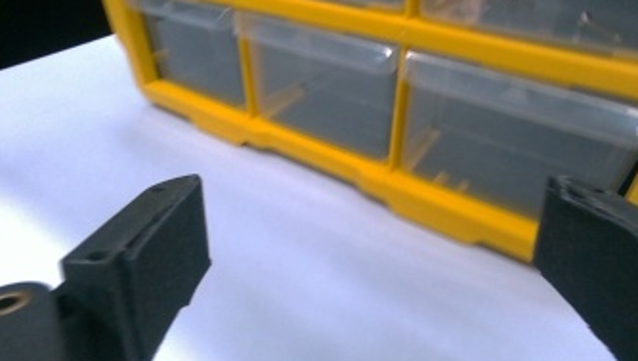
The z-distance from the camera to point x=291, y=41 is 24.2 cm.
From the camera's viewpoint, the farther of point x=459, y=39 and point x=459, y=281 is point x=459, y=281.
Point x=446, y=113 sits 21.7 cm from the camera.
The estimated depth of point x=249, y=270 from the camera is 23.7 cm.
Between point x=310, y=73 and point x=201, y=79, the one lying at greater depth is point x=201, y=79.
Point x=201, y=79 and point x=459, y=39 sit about 21.6 cm from each other.
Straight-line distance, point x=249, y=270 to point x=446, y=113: 13.9 cm.
